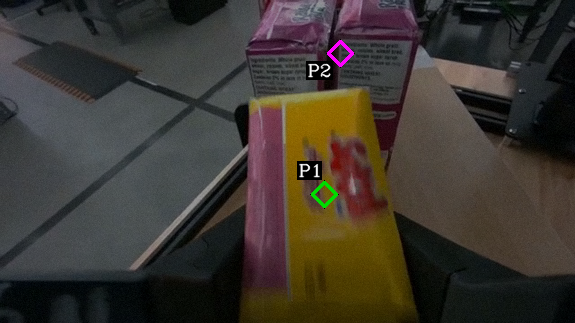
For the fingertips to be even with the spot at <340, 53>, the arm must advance 6.4 centimeters.
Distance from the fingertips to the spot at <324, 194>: 3.1 centimeters.
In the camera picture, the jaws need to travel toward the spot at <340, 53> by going up.
